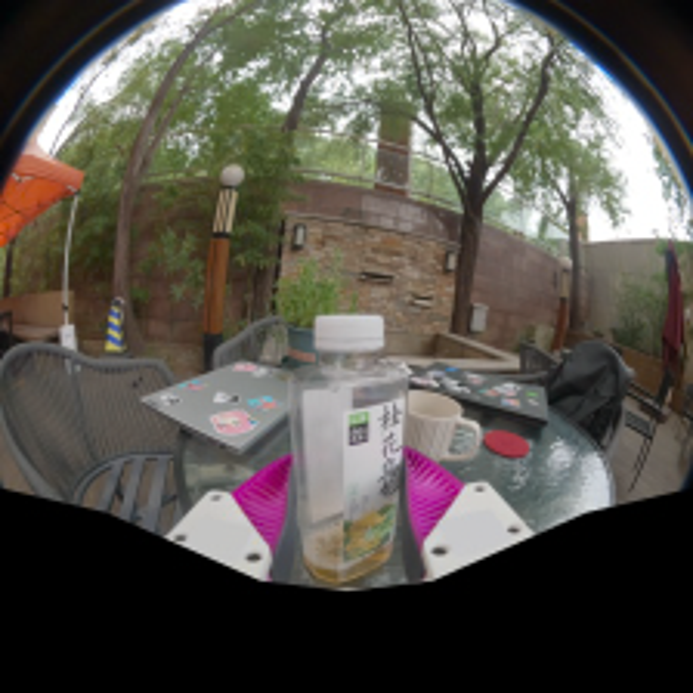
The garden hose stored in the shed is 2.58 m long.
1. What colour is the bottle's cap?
White
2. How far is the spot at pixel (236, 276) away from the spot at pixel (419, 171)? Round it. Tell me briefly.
About 3.1 meters.
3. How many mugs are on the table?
Just one
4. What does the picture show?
A gripper's view of a clear plastic bottle on a glass patio table with laptops and a mug, with chairs, trees and a stone wall behind.
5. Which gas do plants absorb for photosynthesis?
Carbon dioxide
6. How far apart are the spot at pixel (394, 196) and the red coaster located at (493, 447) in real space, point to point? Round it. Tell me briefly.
approx 3.8 meters
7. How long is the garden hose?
The garden hose is 2.58 m long.
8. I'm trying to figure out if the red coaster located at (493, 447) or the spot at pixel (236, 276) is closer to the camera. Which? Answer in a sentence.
The red coaster located at (493, 447) is closest.
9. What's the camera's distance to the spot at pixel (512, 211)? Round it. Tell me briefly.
3.7 meters or so.
